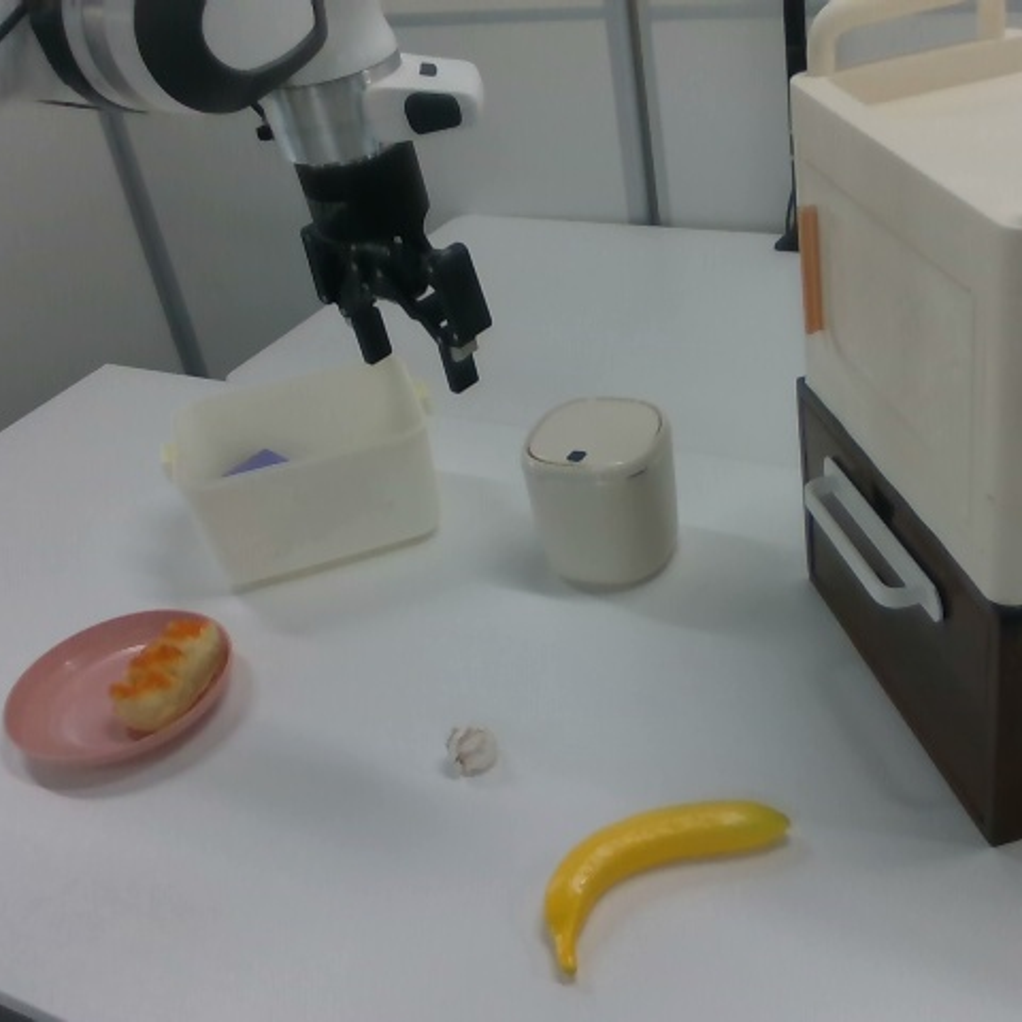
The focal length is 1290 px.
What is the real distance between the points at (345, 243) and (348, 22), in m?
0.134
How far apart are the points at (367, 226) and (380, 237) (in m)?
0.010
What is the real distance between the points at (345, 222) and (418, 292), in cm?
7.0
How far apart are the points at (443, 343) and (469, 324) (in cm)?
2.5
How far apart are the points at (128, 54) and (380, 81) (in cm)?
14.8
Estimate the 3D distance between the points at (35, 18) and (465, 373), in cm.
31.9
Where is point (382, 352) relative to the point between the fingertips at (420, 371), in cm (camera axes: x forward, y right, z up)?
2.5, -3.1, 1.6
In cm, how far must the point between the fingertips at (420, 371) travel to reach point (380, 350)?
4.4
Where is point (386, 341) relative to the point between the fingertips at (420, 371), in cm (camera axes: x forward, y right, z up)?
2.5, -2.8, 2.4
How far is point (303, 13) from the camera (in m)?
0.694
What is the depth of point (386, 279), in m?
0.832
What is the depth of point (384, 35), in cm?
76.1
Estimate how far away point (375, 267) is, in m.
0.832
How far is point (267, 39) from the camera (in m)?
0.679
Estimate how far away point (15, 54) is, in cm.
70.4
